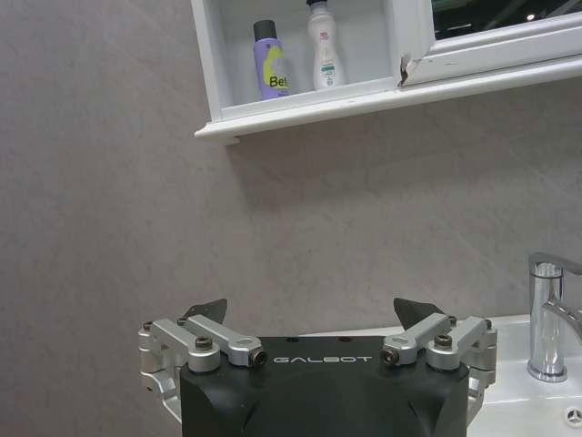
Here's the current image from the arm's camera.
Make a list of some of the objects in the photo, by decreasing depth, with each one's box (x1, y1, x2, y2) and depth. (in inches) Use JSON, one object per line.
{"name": "white plastic bottle", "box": [307, 0, 346, 90], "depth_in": 21.2}
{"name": "white wall cabinet", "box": [192, 0, 582, 144], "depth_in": 21.1}
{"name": "purple spray can", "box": [254, 20, 289, 100], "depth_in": 21.0}
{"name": "chrome faucet", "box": [527, 252, 582, 382], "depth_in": 20.2}
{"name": "white sink", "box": [317, 316, 582, 437], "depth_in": 19.9}

